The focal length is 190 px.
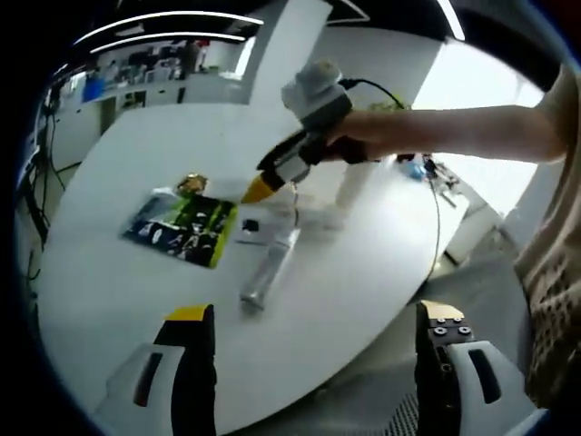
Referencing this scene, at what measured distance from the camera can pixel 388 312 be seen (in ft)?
0.74

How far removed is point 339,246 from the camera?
0.967 ft

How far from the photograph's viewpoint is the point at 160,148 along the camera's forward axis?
33.3cm

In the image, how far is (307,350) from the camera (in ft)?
0.54

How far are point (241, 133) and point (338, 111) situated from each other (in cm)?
45.3

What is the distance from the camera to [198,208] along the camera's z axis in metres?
0.25

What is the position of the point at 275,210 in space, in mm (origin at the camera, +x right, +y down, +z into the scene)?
(-53, -21, 307)

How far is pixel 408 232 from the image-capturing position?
409 mm

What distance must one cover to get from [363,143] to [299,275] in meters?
0.18

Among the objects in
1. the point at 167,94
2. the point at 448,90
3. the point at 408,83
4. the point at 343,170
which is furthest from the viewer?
the point at 408,83

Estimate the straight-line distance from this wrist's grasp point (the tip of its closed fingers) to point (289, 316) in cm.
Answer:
8.1

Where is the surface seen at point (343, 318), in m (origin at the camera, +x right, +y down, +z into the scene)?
(0.041, 0.111, 0.204)

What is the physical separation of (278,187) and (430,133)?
0.20 meters

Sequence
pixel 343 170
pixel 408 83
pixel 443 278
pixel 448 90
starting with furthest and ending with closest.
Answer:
pixel 408 83 > pixel 448 90 > pixel 343 170 > pixel 443 278

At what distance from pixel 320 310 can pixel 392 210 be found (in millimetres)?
357

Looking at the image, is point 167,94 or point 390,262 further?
point 167,94

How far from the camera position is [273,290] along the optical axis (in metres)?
0.20

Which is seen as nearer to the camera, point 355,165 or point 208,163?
point 355,165

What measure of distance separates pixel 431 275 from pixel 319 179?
327 millimetres

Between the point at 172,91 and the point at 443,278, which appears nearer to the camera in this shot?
the point at 443,278

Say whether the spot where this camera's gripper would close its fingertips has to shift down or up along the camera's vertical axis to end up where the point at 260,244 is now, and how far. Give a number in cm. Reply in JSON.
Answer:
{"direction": "up", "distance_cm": 2.3}

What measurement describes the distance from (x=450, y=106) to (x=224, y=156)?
2499mm

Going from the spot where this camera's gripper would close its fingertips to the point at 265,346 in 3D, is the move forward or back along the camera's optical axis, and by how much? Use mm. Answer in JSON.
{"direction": "forward", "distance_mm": 29}

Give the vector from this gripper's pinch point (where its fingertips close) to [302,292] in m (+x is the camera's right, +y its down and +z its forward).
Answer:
(-0.004, 0.029, 0.091)

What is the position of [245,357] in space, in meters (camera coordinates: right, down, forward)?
(-0.058, 0.123, 0.139)

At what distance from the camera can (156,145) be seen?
0.34 metres

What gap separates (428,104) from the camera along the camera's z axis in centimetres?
170.1
